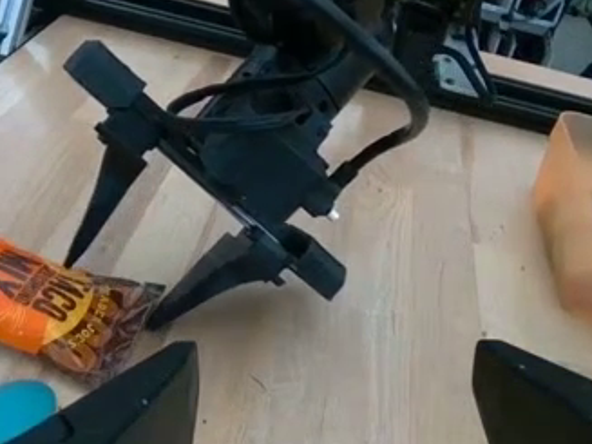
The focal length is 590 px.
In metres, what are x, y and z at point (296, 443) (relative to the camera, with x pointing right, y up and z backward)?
(0.000, -0.111, -0.288)

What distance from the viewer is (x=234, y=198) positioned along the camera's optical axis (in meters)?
0.30

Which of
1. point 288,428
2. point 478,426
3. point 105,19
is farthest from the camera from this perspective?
point 105,19

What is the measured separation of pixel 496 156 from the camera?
0.56 metres

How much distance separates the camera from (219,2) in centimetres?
67.0

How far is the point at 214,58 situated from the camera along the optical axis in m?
0.60

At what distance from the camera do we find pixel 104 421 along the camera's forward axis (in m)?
0.07

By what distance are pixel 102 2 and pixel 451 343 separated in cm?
48.6

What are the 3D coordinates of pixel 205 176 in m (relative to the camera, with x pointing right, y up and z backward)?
(-0.049, 0.024, -0.314)

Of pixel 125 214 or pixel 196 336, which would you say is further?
pixel 125 214

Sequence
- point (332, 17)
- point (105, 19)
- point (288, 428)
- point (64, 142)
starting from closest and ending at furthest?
point (332, 17) → point (288, 428) → point (64, 142) → point (105, 19)

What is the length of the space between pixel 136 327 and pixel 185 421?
9.40 inches

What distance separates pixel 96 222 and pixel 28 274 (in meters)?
0.05

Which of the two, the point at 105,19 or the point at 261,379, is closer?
the point at 261,379

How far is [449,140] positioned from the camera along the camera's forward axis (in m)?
0.56

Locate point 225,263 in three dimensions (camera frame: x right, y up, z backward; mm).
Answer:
(-40, -24, -325)

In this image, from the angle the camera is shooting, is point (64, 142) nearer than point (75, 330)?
No

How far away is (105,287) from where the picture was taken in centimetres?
32.6

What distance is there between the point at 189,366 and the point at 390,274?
1.040ft

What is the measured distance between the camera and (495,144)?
575 mm

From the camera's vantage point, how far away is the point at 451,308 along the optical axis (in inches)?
15.20

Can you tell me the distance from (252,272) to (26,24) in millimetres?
381
